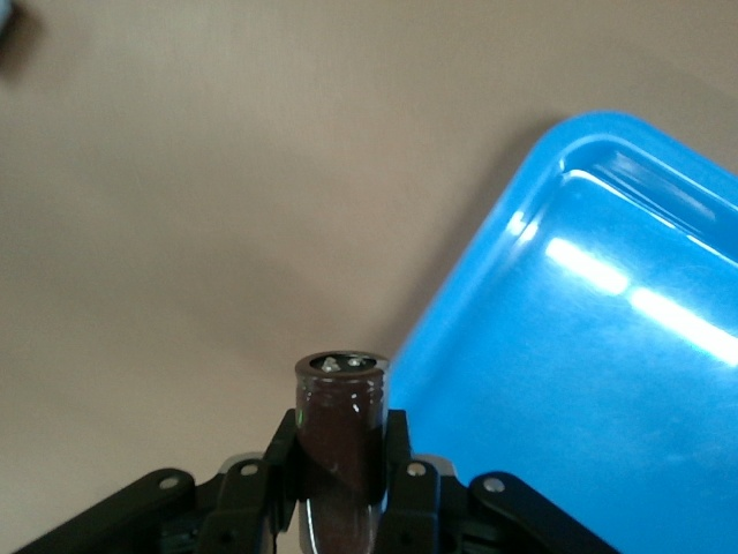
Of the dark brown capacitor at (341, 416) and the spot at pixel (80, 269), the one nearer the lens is the dark brown capacitor at (341, 416).
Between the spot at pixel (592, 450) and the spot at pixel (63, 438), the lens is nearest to the spot at pixel (592, 450).
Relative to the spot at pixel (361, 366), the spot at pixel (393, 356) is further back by 13.0 centimetres.
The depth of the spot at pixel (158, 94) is 25.9 centimetres.
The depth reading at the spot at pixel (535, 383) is 25.5 centimetres.
